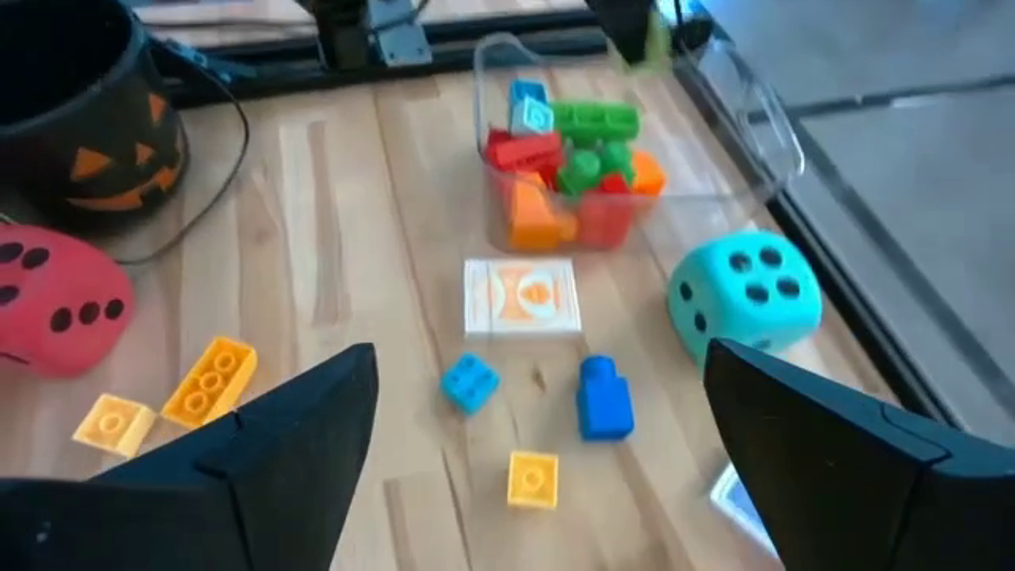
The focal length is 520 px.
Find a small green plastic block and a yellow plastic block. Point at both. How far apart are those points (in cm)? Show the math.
Small green plastic block: pixel (579, 175), depth ~ 42.2 cm
Yellow plastic block: pixel (206, 397), depth ~ 35.7 cm
Gap in the image plane ~ 31.6 cm
Depth gap = 42.2 - 35.7 = 6.5 cm
Distance = sqrt(gap in the image plane**2 + depth gap**2) = sqrt(31.6**2 + 6.5**2) = 32.3 cm
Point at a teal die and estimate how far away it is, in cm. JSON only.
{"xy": [746, 291], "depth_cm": 36.8}
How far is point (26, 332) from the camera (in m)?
0.322
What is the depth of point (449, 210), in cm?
48.1
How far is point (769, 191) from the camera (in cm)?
40.9
